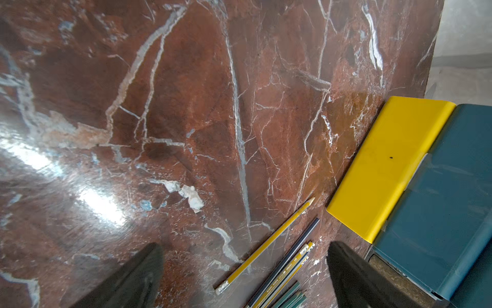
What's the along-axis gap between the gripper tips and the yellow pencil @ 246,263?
It's 7.9 centimetres.
